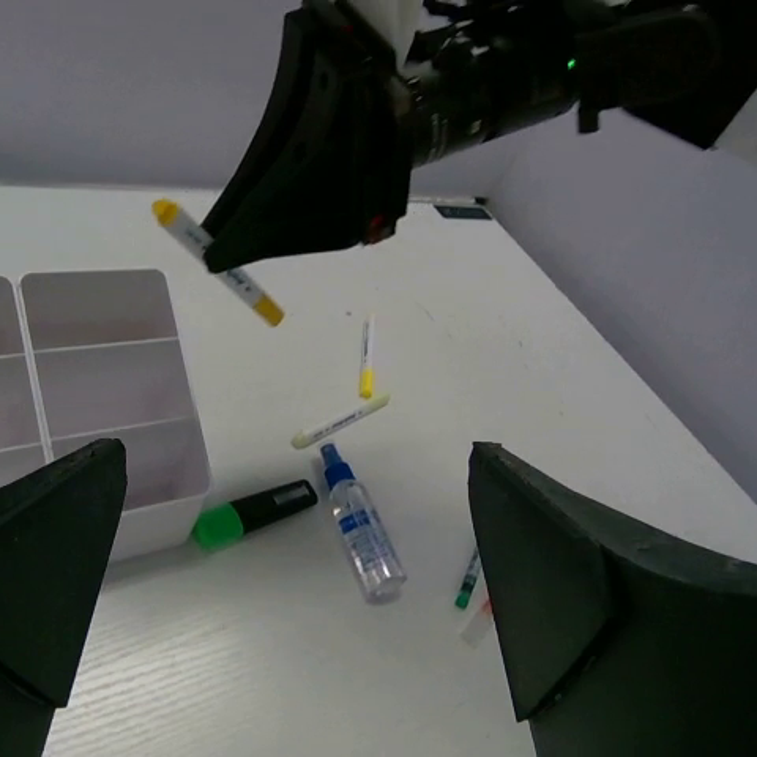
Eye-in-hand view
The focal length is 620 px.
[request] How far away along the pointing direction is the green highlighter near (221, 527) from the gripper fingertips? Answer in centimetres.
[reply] 12.2 cm from the fingertips.
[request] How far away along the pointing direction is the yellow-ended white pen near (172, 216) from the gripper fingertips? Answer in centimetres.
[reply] 16.3 cm from the fingertips.
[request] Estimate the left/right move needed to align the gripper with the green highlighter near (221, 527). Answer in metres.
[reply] 0.064 m left, more or less.
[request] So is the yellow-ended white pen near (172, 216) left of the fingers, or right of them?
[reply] That's left.
